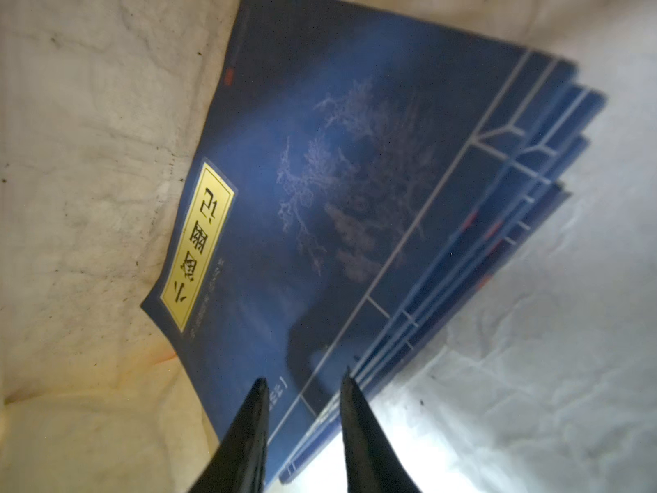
Q1. Is the gripper's fingertip position short of the canvas bag @ column 48, row 213 after moving 3 cm forward? Return a boolean.
A1. True

Q2. Would the gripper's fingertips need to travel 13 cm or less in a straight line to reach the books @ column 304, row 192? Return a boolean.
A2. True

Q3. Should the robot move its gripper left or right to line up with the canvas bag @ column 48, row 213?
A3. left

Q4. Should the gripper move down or up in the image if it needs to back off from the canvas bag @ column 48, row 213?
A4. down

